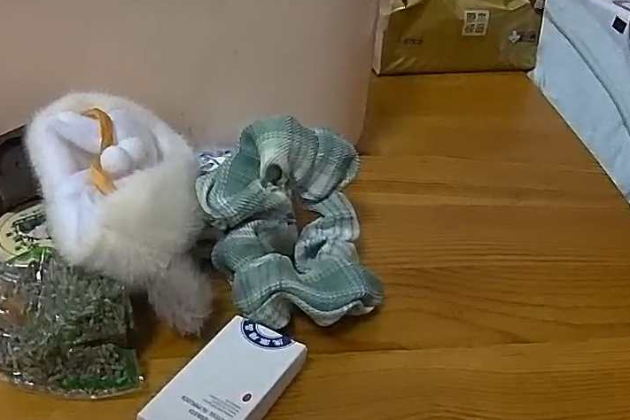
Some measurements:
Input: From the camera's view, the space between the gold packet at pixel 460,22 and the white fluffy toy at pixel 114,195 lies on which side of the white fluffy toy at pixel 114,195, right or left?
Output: right
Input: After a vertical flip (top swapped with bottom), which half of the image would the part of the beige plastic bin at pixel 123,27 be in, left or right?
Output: left
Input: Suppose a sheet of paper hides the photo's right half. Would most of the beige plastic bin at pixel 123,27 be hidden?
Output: no
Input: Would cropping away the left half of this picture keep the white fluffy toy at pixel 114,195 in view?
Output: no
